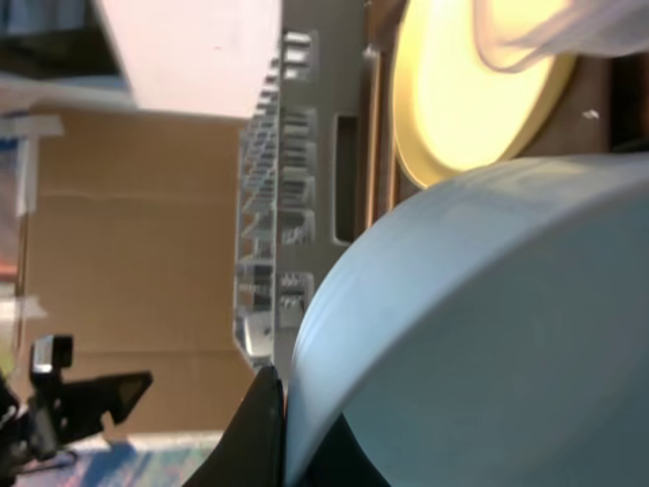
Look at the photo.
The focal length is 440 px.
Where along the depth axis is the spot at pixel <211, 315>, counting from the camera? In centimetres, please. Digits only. 109.1
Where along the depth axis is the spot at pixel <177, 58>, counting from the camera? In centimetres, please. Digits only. 84.5
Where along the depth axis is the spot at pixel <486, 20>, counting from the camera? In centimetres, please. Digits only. 13.0
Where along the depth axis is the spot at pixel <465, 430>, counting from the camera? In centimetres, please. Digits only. 14.1
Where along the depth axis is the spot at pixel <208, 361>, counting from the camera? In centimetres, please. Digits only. 108.3
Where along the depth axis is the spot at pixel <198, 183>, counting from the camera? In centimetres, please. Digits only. 110.4
